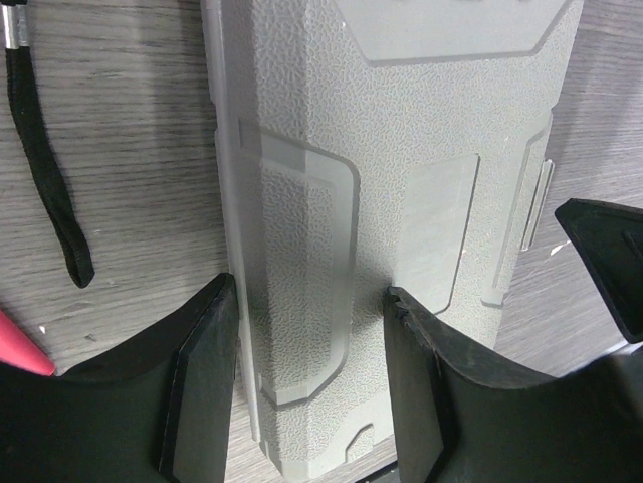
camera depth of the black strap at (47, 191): 11.8 cm.
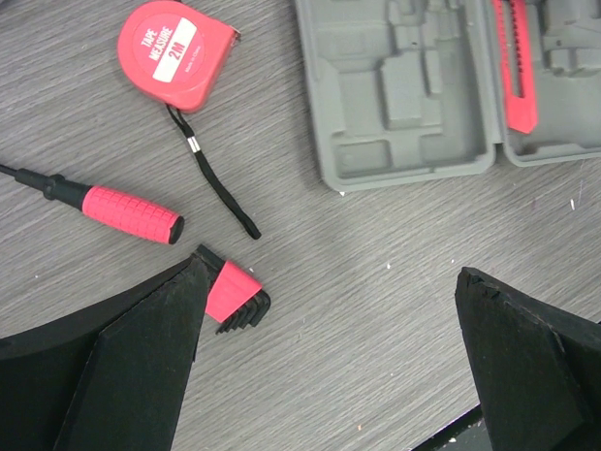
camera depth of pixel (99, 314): 9.8 cm.
